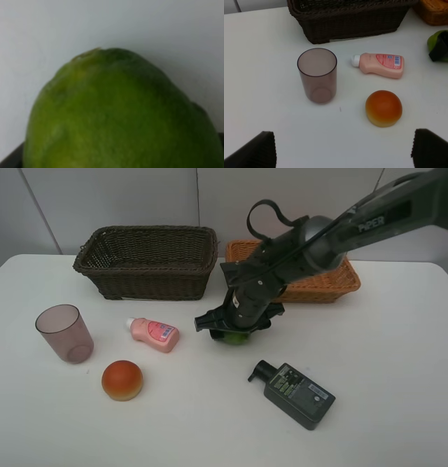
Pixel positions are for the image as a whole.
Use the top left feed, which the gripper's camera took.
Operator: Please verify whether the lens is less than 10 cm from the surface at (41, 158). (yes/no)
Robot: Yes
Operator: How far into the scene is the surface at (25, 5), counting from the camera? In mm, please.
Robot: 143 mm
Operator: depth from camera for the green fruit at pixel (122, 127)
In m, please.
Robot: 0.075 m
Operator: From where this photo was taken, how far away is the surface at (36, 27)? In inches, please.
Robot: 5.6 in
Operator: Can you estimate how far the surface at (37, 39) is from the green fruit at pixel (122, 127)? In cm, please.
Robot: 8.4 cm
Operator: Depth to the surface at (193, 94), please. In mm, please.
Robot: 138 mm
